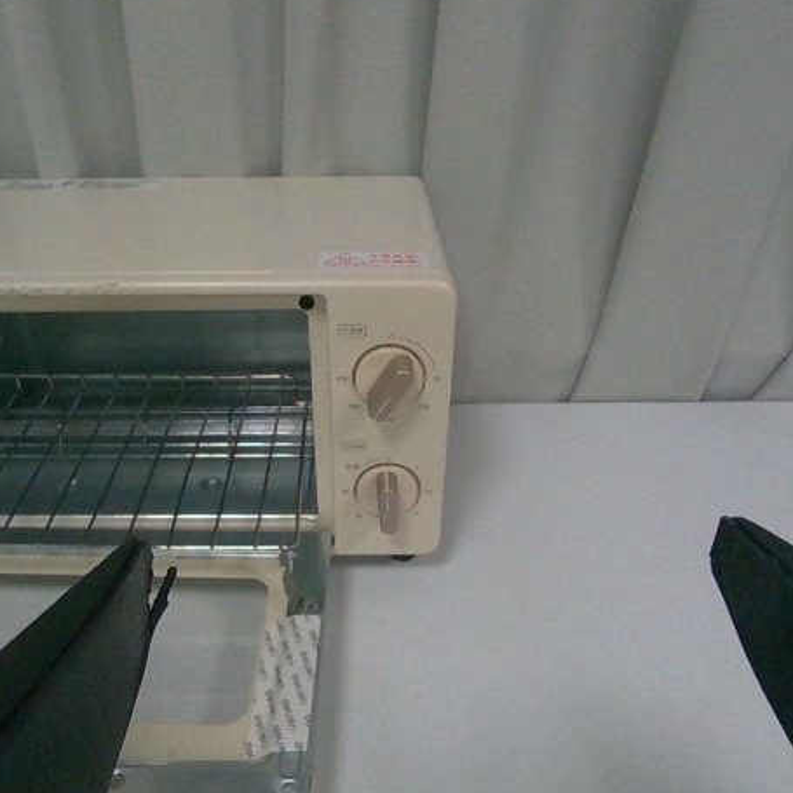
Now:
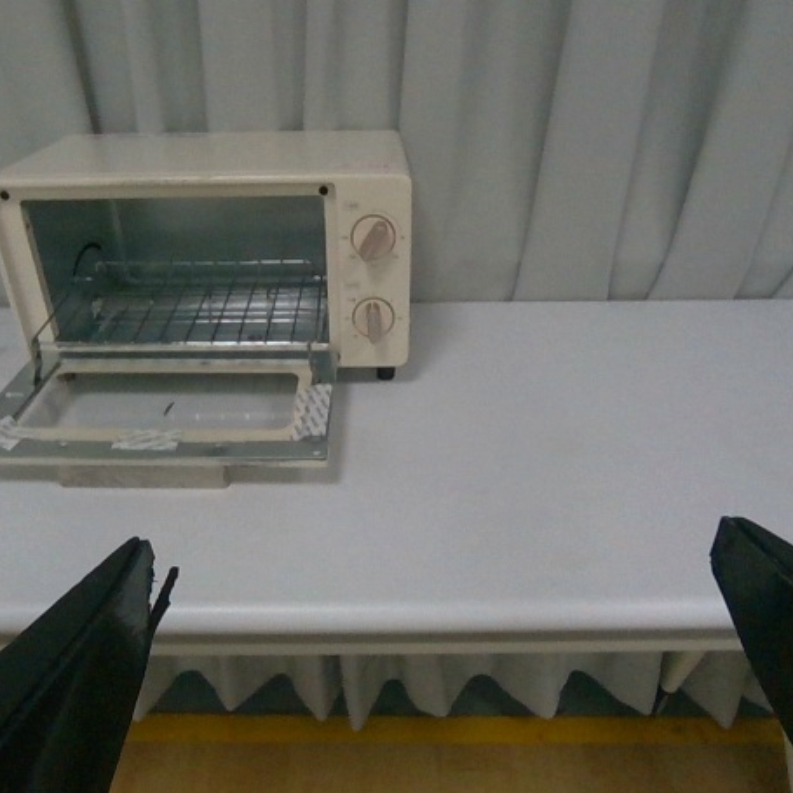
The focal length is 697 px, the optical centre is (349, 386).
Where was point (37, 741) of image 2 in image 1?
on the gripper
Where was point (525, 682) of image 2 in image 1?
hidden
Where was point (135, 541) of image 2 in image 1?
on the gripper
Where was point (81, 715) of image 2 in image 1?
on the gripper
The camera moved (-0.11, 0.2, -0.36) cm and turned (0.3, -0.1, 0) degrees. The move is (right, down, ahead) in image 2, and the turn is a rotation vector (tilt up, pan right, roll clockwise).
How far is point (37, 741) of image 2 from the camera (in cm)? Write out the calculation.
Match in image 1: it moves with the camera, so can't triangulate
Depth ≈ 7.0 cm
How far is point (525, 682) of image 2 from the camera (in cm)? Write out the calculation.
Match in image 1: hidden, so can't triangulate
Depth ≈ 95.1 cm
